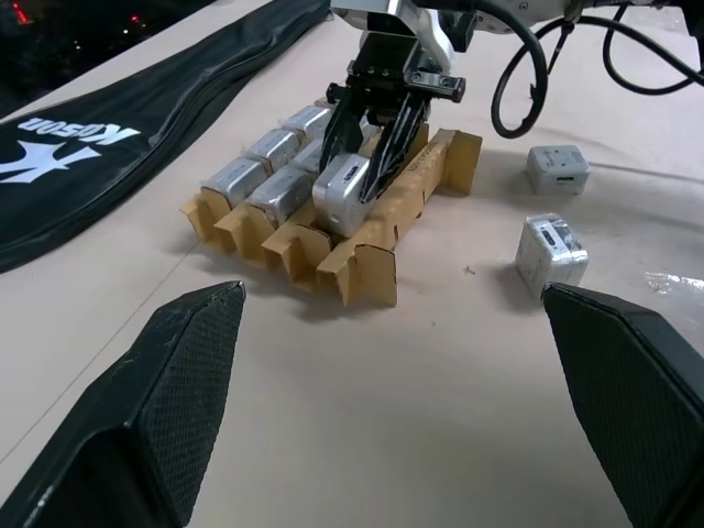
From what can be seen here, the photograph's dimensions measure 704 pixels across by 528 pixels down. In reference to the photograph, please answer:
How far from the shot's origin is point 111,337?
10.86 inches

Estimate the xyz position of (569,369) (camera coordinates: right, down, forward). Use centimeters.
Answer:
(4.4, 2.1, 8.9)

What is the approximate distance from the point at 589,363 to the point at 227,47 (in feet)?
1.859

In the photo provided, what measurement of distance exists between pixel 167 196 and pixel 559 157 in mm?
330

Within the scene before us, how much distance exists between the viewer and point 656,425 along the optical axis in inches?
2.49

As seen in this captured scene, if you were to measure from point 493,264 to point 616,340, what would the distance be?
0.227 meters

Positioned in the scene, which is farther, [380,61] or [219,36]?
[219,36]

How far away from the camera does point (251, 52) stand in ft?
1.721

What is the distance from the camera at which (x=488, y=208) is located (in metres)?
0.335

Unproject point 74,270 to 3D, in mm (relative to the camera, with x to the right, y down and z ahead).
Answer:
(-208, 1, 321)

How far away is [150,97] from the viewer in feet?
1.486

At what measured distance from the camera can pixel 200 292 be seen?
0.282 ft

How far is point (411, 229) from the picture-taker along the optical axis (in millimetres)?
324

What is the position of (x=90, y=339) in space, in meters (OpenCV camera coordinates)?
(-0.169, 0.046, 0.276)

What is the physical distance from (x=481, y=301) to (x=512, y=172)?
0.149m

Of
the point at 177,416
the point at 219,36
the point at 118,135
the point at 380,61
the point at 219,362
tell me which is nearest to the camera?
the point at 177,416

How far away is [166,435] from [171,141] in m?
0.410

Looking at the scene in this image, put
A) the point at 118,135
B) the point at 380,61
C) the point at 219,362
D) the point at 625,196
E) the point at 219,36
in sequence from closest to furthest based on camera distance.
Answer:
the point at 219,362 < the point at 380,61 < the point at 625,196 < the point at 118,135 < the point at 219,36

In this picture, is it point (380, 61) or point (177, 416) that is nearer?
point (177, 416)

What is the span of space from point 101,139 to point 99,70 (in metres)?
0.252

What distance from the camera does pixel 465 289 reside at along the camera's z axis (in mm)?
279

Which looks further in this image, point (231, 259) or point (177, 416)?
point (231, 259)

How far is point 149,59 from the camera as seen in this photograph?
1.898 ft
